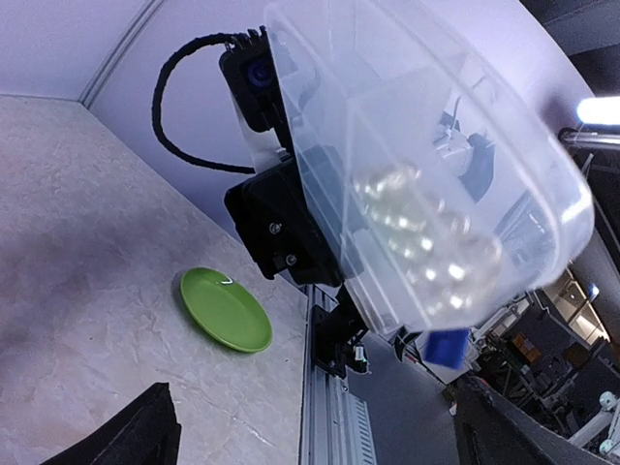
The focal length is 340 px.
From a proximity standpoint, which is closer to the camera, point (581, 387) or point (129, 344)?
point (129, 344)

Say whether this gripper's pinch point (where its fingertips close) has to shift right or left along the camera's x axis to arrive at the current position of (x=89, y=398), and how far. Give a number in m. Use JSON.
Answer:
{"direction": "left", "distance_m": 0.179}

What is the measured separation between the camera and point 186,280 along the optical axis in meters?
0.43

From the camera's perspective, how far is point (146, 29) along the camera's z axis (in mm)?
665

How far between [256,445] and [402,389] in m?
0.46

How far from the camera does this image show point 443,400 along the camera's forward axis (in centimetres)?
77.1

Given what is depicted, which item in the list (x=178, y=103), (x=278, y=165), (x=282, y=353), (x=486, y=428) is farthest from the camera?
(x=178, y=103)

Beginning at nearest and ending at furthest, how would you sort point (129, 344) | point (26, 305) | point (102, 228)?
point (26, 305), point (129, 344), point (102, 228)

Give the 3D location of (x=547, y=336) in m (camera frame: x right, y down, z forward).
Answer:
(2.728, 1.192, 3.172)

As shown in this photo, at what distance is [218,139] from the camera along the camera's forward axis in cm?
73.1

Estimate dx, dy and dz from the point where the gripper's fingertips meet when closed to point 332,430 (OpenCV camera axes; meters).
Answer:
(0.027, 0.210, 0.307)

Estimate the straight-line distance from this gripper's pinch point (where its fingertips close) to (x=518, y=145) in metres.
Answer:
0.09

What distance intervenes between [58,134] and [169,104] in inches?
11.60

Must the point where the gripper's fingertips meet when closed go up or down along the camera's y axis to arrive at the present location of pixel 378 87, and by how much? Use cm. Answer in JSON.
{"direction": "up", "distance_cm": 7.7}

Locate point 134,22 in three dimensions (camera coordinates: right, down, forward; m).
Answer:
(-0.424, -0.504, 0.636)

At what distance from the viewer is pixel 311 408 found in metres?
0.42

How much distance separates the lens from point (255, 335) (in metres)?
0.46

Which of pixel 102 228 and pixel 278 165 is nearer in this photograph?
pixel 278 165

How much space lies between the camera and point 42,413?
0.17 metres

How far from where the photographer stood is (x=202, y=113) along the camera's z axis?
0.72 meters

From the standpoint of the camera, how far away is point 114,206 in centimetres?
46.0

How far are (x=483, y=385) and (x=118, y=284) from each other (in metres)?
0.38

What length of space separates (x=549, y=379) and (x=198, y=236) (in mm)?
3821

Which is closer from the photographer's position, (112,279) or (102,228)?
(112,279)

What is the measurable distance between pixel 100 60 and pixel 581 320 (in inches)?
245.70

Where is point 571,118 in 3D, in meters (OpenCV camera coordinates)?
(0.710, -0.313, 0.710)

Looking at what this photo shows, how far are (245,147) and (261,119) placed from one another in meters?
0.59
